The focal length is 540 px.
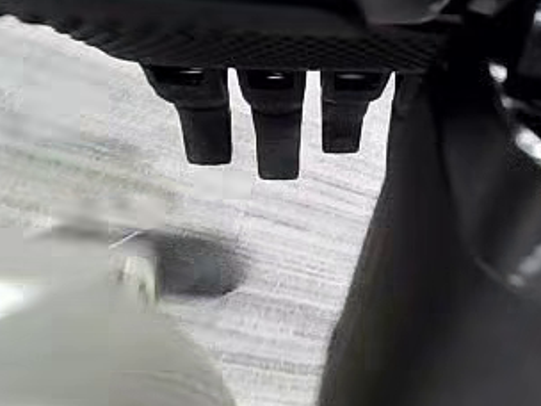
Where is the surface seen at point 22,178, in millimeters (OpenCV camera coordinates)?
(-247, -28, 599)

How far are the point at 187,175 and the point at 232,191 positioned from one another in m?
0.052

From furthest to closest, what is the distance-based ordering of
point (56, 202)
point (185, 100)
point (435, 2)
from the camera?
point (56, 202) > point (185, 100) > point (435, 2)

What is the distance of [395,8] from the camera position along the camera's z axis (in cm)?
6.2

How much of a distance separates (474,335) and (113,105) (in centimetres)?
58.5

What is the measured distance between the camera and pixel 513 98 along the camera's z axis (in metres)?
0.065

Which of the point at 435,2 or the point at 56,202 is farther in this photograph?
the point at 56,202

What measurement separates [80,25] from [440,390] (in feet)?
0.234

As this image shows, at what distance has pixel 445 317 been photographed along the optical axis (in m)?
0.073

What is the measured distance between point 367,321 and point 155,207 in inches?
21.55

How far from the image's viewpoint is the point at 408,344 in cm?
8.0

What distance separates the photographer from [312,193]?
0.647 meters

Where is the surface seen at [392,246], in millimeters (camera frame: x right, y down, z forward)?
(18, 7, 81)

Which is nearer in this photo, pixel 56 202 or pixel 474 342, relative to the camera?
pixel 474 342

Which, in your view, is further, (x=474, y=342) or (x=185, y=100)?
(x=185, y=100)

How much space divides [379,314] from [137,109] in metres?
0.565

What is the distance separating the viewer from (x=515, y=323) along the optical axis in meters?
0.067

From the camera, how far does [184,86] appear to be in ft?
0.396

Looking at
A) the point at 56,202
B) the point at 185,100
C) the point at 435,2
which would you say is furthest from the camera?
the point at 56,202

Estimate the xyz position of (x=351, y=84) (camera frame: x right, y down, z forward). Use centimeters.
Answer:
(1.9, -2.8, 12.4)

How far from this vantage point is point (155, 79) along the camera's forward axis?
0.381 ft

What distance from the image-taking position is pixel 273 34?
7.4 centimetres
